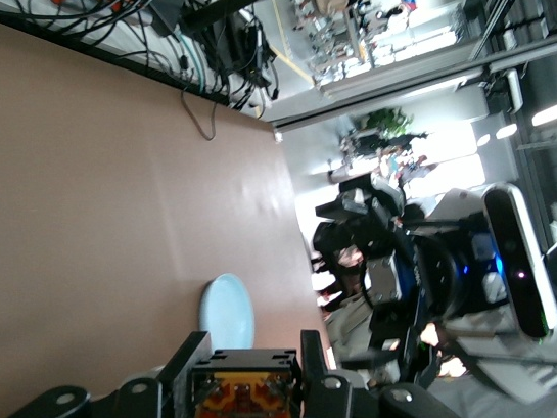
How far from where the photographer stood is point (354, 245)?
339 millimetres

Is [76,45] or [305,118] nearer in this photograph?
[76,45]

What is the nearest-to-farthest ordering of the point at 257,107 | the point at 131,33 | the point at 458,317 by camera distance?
the point at 458,317 → the point at 131,33 → the point at 257,107

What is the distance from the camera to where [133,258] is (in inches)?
23.94

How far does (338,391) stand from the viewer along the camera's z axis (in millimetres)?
113

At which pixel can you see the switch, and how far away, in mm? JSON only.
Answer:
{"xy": [244, 398], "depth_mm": 133}

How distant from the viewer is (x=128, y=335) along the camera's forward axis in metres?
0.564

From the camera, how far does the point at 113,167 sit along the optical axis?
0.615m

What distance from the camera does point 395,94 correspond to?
48.26 inches

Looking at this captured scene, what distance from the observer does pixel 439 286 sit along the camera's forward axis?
33.4 cm

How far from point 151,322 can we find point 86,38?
1.511 ft

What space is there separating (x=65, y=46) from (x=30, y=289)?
0.378 metres

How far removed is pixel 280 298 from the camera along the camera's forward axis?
3.704 ft

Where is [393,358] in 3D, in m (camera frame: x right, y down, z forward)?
(0.088, 0.113, 0.302)

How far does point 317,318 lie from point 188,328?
0.785 meters

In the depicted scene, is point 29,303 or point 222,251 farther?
point 222,251

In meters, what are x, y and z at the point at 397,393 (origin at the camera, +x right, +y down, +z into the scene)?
(0.033, 0.051, 0.109)

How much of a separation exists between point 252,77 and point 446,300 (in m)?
0.990
